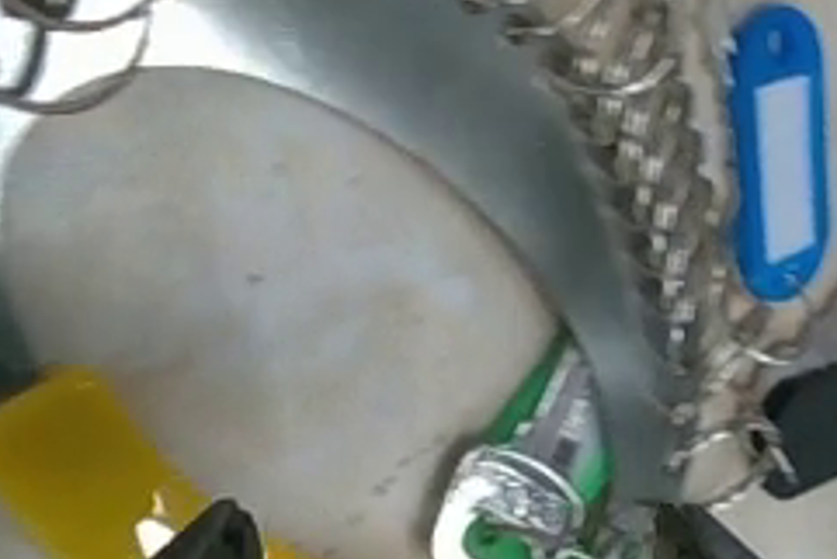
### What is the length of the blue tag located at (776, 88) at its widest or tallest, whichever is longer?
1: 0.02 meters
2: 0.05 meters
2

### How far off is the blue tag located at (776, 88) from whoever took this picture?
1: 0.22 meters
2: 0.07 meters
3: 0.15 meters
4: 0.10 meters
1

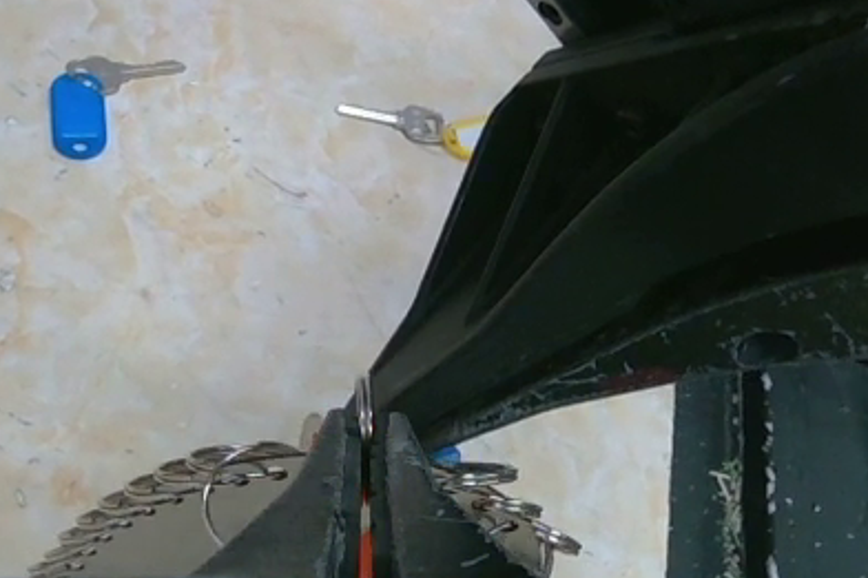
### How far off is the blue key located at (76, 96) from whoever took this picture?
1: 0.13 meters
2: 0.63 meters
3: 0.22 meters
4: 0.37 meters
4

